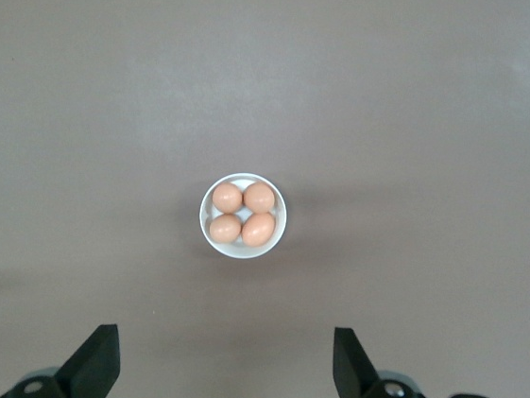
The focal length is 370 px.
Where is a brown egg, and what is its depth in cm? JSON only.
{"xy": [258, 229], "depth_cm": 50.5}
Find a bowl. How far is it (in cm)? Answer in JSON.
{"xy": [235, 250], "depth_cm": 51.8}
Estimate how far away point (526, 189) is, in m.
0.555
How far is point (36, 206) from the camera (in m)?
0.541
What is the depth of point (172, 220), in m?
0.549
